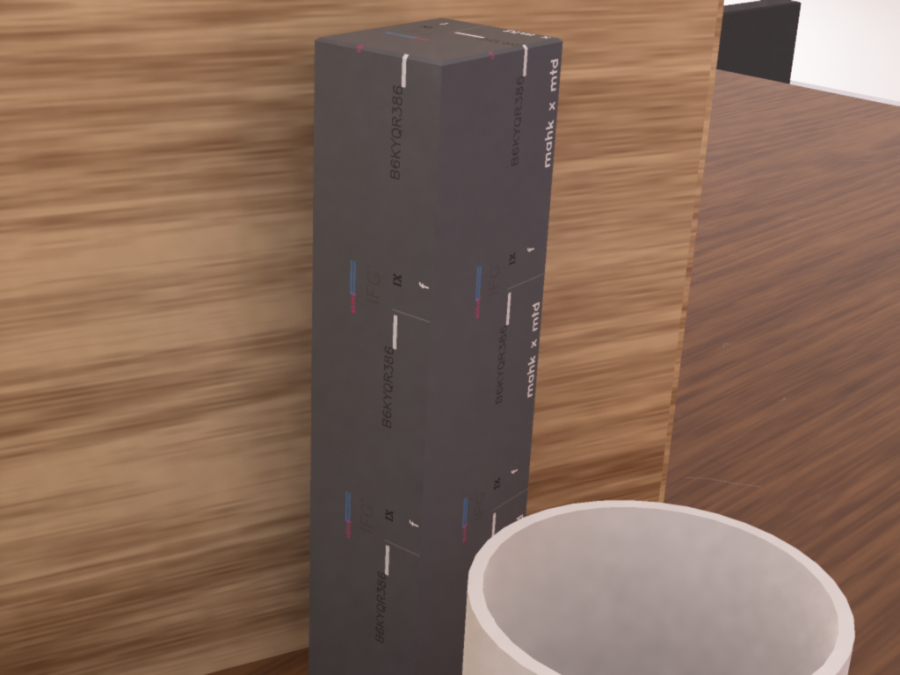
As for point (552, 301) and point (395, 478), the farther away is point (552, 301).
As for point (407, 207) and point (224, 402), the farther away is point (224, 402).
As for point (562, 647) and point (293, 305), the farther away is point (293, 305).
The distance from the camera to point (48, 306) is thirteen inches.
Taking depth into account, point (552, 301) and point (48, 306) are six inches apart.
